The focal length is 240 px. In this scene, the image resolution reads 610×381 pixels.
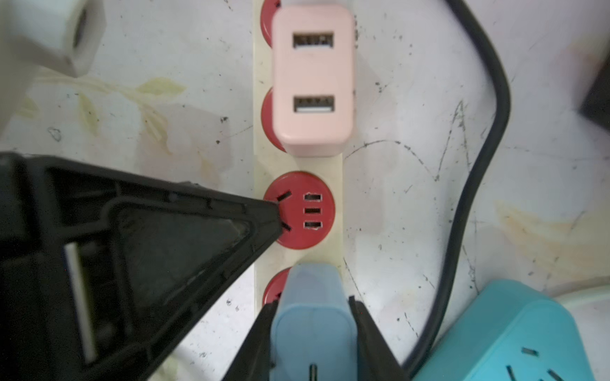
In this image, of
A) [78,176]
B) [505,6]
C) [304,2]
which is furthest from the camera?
[505,6]

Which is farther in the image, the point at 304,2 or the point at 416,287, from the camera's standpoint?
the point at 416,287

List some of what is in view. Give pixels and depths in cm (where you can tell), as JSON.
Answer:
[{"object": "black cable", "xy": [502, 109]}, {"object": "pink USB charger", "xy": [313, 77], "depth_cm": 8.3}, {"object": "turquoise socket block", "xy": [505, 347], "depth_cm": 11.8}, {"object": "cream power strip", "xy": [335, 179], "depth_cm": 12.1}]

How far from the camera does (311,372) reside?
73 mm

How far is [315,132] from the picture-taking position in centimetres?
8.1

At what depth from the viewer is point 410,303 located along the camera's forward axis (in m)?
0.151

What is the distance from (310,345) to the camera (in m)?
0.073

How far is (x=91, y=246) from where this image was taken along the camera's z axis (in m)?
0.064

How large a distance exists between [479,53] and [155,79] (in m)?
0.204

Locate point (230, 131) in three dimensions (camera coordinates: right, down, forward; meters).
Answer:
(-0.046, -0.035, 0.147)

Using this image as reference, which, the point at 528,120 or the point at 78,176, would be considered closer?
the point at 78,176

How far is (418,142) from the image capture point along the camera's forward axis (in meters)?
0.147

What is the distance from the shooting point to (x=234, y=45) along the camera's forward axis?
145 mm

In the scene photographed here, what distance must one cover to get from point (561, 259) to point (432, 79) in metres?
0.136

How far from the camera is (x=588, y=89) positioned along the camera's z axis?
144 millimetres

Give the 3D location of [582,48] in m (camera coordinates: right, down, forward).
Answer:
(0.178, -0.085, 0.144)

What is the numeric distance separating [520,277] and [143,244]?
206 mm

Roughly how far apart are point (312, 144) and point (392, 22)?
4.51 inches
